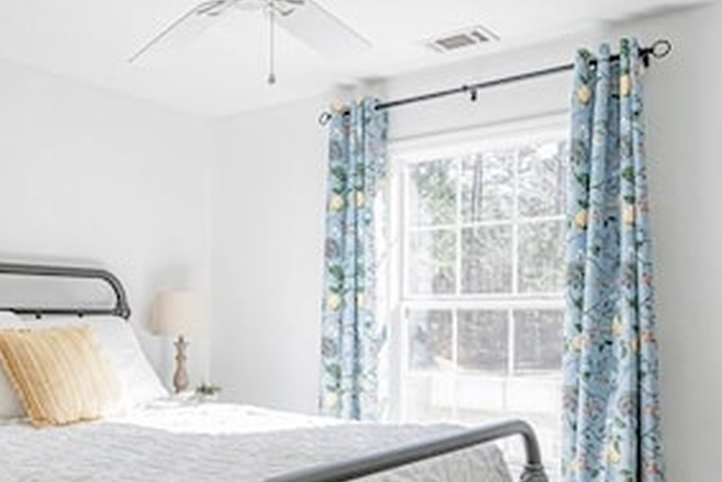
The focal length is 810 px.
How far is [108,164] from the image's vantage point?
4.14 m

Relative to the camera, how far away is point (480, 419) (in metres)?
3.92

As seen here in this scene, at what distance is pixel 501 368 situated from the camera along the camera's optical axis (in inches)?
153

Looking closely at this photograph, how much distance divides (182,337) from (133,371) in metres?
0.81

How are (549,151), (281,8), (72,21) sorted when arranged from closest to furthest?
(281,8)
(72,21)
(549,151)

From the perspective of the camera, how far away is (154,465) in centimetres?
205

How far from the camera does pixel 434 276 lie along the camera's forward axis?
13.5 ft

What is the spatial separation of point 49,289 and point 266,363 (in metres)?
1.28

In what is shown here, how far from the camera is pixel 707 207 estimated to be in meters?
3.37

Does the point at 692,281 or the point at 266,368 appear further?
the point at 266,368

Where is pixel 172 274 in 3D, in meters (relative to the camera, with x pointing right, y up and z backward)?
(-1.08, -0.19, -4.51)

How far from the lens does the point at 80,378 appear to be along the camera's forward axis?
9.55ft

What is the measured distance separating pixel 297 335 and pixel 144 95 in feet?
5.00

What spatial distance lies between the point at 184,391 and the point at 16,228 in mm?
1213

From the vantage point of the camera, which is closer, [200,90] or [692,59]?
[692,59]

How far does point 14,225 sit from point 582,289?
250 cm

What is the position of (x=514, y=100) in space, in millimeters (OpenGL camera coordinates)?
(653, 611, -3845)

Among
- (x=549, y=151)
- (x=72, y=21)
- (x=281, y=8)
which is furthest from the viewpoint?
(x=549, y=151)

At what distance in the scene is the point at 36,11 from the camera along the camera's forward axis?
10.2 feet

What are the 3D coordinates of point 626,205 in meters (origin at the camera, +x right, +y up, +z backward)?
(0.99, 0.12, -3.34)

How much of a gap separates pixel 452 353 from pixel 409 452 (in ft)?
6.63

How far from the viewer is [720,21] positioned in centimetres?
339
